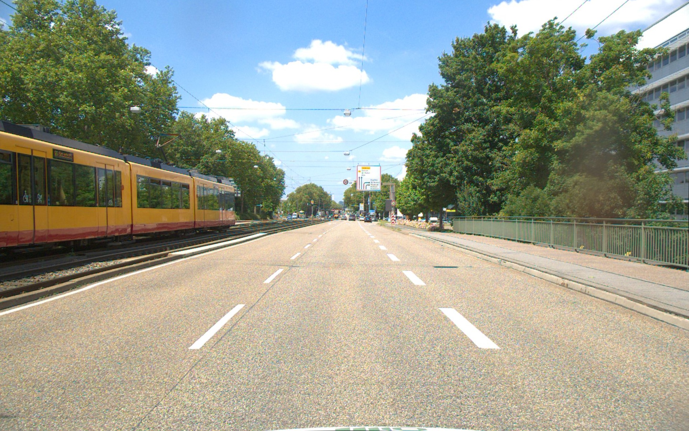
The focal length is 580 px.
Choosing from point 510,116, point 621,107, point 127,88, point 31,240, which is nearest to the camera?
point 31,240

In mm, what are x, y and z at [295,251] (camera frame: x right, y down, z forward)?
(-2091, 1445, 22152)

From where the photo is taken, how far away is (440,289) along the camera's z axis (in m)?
11.8

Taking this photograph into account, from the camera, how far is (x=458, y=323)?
8160mm

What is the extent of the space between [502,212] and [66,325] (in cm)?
3322

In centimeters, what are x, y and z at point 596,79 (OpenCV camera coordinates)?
(1586, -813, 3735)

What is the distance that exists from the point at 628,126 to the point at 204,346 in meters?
33.3

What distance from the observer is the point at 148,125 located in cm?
5692

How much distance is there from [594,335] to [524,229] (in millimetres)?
20513

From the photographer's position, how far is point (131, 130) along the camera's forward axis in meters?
46.2

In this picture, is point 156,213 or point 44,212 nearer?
point 44,212

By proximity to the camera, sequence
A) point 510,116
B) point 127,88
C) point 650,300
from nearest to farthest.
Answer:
point 650,300 → point 510,116 → point 127,88

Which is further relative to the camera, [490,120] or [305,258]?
[490,120]

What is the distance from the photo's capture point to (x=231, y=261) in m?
17.4

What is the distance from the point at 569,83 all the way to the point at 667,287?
32174 mm

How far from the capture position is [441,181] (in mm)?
47950

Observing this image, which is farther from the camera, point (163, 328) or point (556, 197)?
point (556, 197)

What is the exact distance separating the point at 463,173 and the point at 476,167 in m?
1.10

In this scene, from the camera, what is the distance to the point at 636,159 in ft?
116

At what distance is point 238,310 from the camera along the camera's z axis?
897cm

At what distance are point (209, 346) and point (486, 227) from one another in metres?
29.8

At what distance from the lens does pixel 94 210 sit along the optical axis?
2009cm

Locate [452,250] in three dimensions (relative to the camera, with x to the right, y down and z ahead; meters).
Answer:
(4.34, 1.55, 24.51)
